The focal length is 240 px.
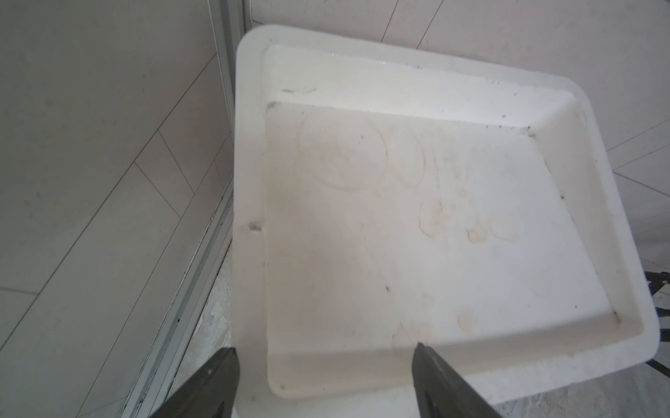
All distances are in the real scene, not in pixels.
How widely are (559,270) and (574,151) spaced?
0.310 ft

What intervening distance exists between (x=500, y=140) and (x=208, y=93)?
0.31 meters

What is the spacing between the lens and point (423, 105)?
0.19 m

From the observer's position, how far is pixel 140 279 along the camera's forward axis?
0.26 m

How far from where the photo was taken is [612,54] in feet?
0.79

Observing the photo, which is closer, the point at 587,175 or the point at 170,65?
the point at 587,175

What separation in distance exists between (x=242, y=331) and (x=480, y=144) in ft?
0.70

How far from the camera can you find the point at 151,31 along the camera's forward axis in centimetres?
18.9

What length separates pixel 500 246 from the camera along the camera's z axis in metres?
0.17

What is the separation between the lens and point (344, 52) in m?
0.15

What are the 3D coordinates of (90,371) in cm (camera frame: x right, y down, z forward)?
(-23.8, 14.8, 21.8)

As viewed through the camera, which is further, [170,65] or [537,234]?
[170,65]

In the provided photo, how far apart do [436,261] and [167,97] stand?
267 mm

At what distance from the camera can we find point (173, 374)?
0.29m

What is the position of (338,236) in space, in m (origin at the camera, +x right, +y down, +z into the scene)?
(0.001, 0.017, 0.147)

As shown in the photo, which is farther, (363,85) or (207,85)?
(207,85)

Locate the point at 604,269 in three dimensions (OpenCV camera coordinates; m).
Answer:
(0.196, 0.042, 0.180)

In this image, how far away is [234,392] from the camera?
0.09 metres

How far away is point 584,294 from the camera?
17.4 centimetres

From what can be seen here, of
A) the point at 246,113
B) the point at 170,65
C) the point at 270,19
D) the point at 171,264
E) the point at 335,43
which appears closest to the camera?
the point at 246,113

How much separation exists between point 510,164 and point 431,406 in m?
0.20

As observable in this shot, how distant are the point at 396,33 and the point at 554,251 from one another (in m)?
0.24

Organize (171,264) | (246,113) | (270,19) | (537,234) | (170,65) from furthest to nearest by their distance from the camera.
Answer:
1. (171,264)
2. (270,19)
3. (170,65)
4. (537,234)
5. (246,113)
